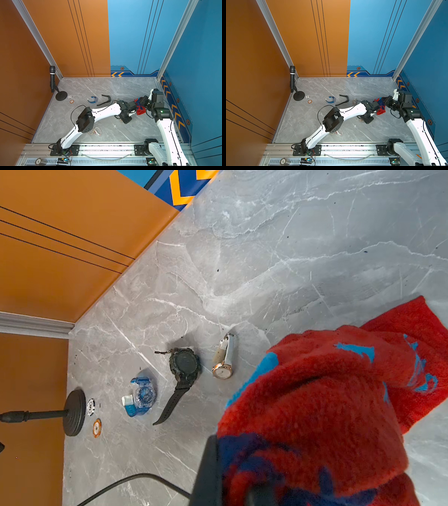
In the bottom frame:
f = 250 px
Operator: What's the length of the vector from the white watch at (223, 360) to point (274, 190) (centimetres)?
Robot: They're about 26.9 centimetres apart.
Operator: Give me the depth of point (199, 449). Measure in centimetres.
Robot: Looks like 43.4 centimetres.
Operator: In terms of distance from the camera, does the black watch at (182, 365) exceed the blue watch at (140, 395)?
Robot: no
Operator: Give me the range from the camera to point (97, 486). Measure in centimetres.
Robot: Approximately 63.9 centimetres.
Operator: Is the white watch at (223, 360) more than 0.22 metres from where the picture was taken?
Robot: yes
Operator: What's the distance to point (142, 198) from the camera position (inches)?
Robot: Roughly 21.6 inches from the viewpoint.
